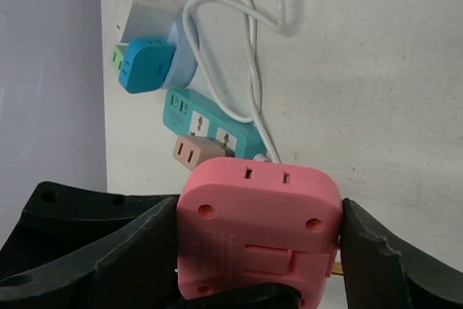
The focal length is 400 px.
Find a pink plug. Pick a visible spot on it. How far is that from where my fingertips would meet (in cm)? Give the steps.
Where the fingertips would meet: at (261, 210), depth ≈ 14.9 cm
Pink plug: at (257, 221), depth ≈ 13.6 cm
Forward = object depth - fingertip depth = 13.6 - 14.9 = -1.3 cm
Right of the fingertips ≈ -0.1 cm
Down from the fingertips ≈ 0.2 cm
Distance = √(forward² + right² + down²) = √((-1.3)² + (-0.1)² + 0.2²) = 1.3 cm
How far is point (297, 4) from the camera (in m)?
0.378
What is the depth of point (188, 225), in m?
0.138
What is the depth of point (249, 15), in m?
0.425
